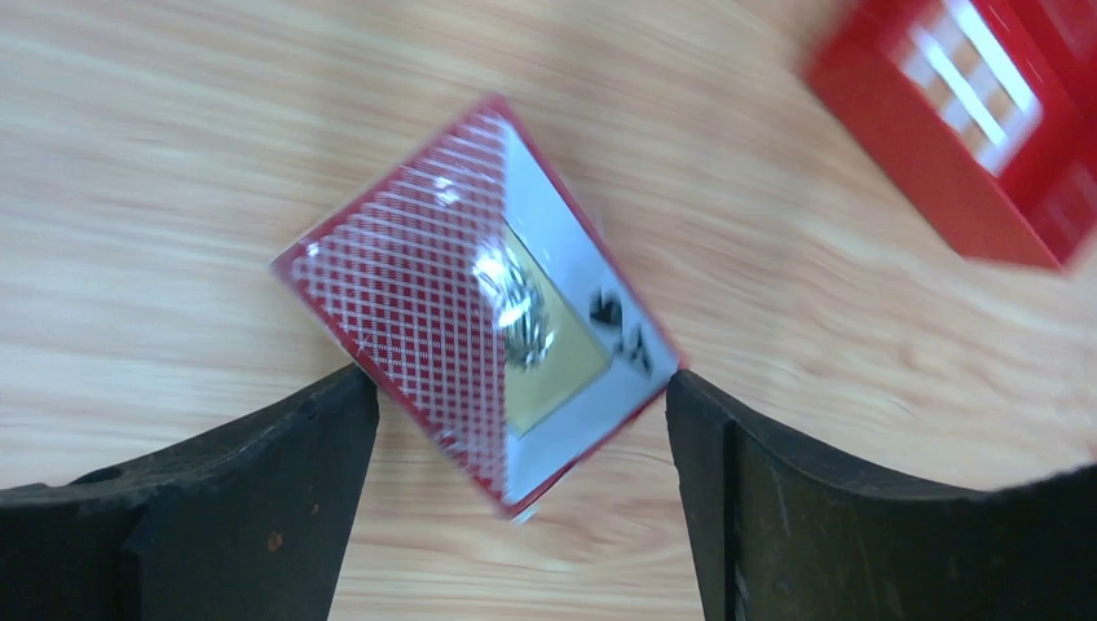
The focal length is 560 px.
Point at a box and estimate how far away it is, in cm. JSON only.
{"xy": [454, 274], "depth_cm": 11.9}
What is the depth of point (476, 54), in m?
0.141
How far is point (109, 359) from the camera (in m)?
0.135
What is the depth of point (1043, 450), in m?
0.234
